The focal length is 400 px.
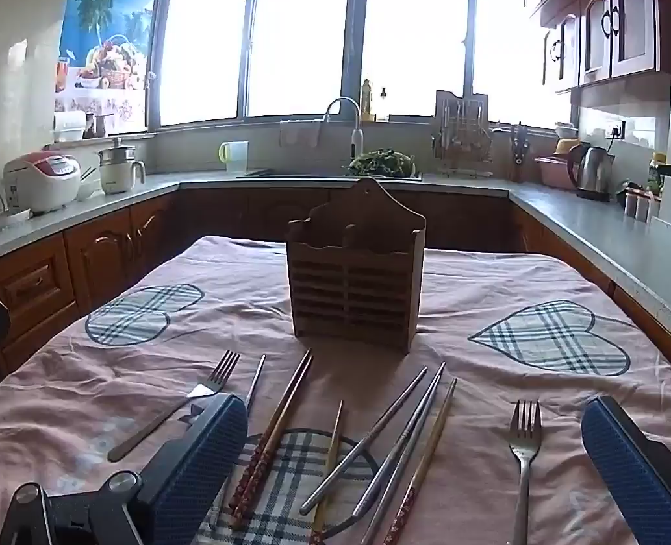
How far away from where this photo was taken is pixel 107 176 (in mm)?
1443

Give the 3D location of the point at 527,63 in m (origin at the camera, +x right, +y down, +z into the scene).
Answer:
(1.032, -1.217, 1.864)

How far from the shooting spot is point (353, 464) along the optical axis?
11.11 inches

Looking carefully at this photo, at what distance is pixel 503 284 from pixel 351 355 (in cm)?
32.7

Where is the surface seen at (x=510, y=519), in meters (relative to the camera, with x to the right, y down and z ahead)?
(0.110, 0.168, 0.213)

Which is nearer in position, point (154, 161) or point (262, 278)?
point (262, 278)

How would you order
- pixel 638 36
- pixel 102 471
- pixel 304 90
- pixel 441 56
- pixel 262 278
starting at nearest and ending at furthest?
1. pixel 102 471
2. pixel 262 278
3. pixel 638 36
4. pixel 441 56
5. pixel 304 90

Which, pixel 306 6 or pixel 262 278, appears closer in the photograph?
pixel 262 278

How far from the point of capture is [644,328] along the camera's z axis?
17.87 inches

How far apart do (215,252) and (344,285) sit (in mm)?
451

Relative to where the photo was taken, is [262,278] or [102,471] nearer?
[102,471]

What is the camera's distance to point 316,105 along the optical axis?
219.7cm

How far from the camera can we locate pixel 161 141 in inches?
89.76

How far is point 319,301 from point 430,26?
2116 millimetres

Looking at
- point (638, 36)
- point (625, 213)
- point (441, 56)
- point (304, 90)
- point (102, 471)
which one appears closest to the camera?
point (102, 471)

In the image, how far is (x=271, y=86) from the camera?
7.263 ft

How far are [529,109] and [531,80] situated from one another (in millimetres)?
187

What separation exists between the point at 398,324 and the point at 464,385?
0.101m

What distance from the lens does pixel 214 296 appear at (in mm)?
593

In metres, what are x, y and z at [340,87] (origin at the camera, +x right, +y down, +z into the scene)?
(-0.009, -1.063, 2.138)

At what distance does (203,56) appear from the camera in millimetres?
2214

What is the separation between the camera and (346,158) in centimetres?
202.7

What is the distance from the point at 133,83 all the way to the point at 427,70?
5.928 ft
